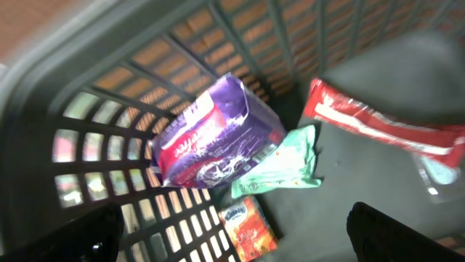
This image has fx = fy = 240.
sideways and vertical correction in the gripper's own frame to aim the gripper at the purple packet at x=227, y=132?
0.7 cm left; 2.5 cm down.
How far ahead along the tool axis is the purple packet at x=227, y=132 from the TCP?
Approx. 12.6 cm.
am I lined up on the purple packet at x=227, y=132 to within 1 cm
Nope
